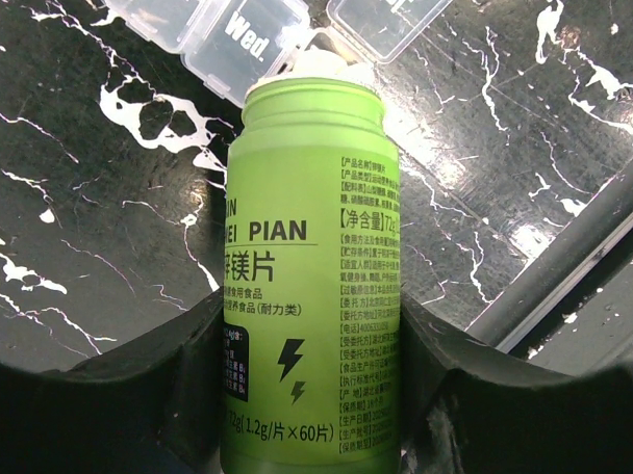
Give me the depth of point (488, 159).
(1) 18 centimeters
(2) 29 centimeters
(3) 7 centimeters
(4) 11 centimeters
(1) 18 centimeters
Give me the depth of point (470, 446).
(1) 13 centimeters
(2) 6 centimeters
(2) 6 centimeters
Give me the depth of point (614, 407). No need to be exact.
4 centimeters
Give me the depth of point (398, 317).
(1) 5 centimeters
(2) 23 centimeters
(3) 11 centimeters
(4) 50 centimeters
(3) 11 centimeters
Give me the depth of point (141, 351).
(1) 13 centimeters
(2) 8 centimeters
(2) 8 centimeters
Give me the depth of point (423, 82).
(1) 17 centimeters
(2) 10 centimeters
(1) 17 centimeters
Let me know the depth of point (89, 264).
(1) 5 centimeters
(2) 33 centimeters
(3) 9 centimeters
(4) 18 centimeters
(4) 18 centimeters
